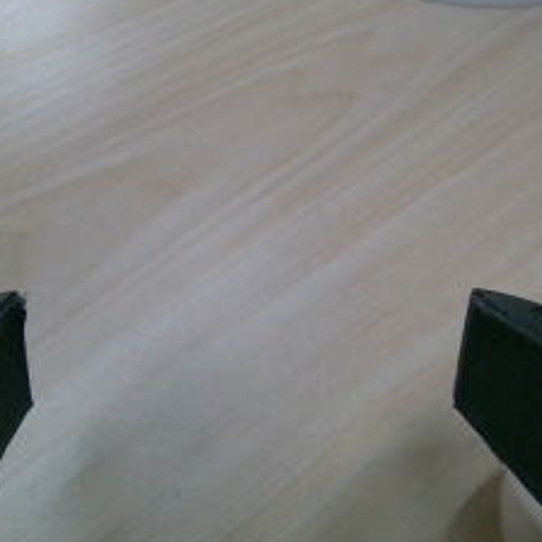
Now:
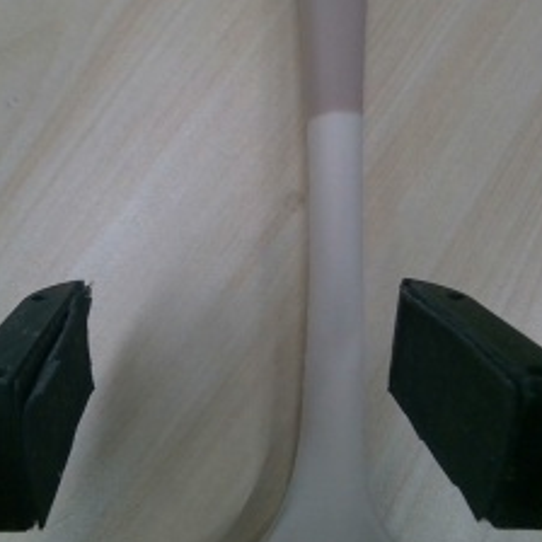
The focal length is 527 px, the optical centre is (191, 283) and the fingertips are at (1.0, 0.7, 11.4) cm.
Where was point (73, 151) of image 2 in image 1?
[426, 128]
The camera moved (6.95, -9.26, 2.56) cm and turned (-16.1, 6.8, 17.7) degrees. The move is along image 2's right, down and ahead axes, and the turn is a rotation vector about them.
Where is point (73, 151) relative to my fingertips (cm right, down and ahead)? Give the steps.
Same point in image 1: (426, 128)
Lens distortion: small
Without the rotation = (426, 128) rotated by (16.1, -6.8, -17.7) degrees = (297, -105)
Shift in y = -105 - 151 = -256 px
Pixels from centre = -105 - 283 = -388 px
Depth = (focal length * move down - pixels from centre * move ahead) / shift = (527 * (-9.26) - (-388) * 2.56) / (-256) = (-4880.02 - (-993.28)) / (-256) = -3886.74 / (-256) = 15.2 cm
Right of the camera = (x - centre x) * depth / focal length = (73 - 191) * 15.2 / 527 = -3.4 cm
Down from the camera = (y - centre y) * depth / focal length = (151 - 283) * 15.2 / 527 = -3.8 cm
Offset = (right, down, depth) - fingertips = (-3.4, -3.8, 15.2) - (1.0, 0.7, 11.4) = (-4.4, -4.5, 3.8) cm
If I closed now, would that point be between the fingertips? no
